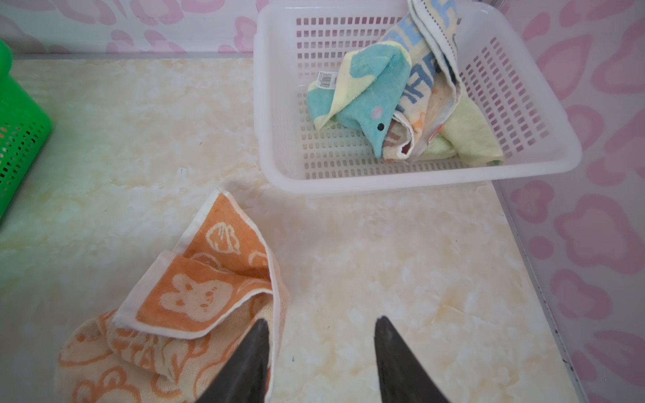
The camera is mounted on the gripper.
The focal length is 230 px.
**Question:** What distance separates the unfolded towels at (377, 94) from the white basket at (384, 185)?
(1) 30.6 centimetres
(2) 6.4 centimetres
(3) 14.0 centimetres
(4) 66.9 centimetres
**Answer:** (3) 14.0 centimetres

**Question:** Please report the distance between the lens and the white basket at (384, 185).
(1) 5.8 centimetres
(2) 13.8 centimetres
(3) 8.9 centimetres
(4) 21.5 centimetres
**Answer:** (4) 21.5 centimetres

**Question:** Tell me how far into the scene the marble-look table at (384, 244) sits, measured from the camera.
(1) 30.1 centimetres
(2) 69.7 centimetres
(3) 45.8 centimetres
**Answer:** (1) 30.1 centimetres

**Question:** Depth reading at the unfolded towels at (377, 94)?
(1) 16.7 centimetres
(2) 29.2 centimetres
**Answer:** (2) 29.2 centimetres

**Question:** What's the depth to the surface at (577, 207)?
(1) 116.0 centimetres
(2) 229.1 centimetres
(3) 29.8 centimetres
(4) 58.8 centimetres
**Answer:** (3) 29.8 centimetres

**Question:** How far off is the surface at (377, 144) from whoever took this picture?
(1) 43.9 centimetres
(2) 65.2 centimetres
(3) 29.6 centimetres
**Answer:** (3) 29.6 centimetres

